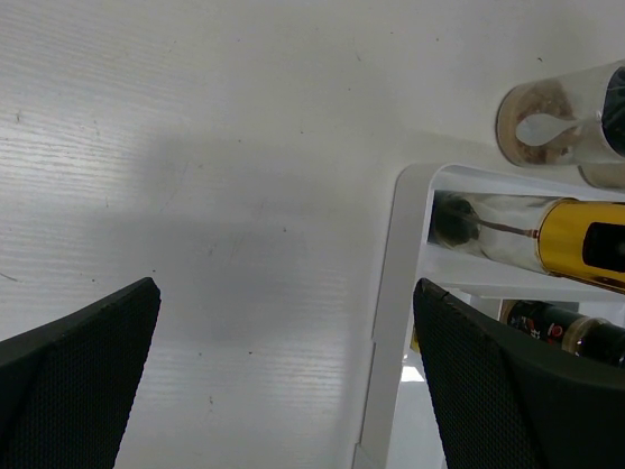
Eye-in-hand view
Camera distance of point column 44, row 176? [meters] The depth is 0.241 m.
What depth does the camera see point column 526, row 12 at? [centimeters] Roughly 34.1 cm.
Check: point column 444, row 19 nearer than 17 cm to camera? Nope
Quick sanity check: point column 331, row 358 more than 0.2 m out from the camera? Yep
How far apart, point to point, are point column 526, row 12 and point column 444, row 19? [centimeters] Approximately 7.6 cm.
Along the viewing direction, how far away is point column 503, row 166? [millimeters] The depth is 352 mm.
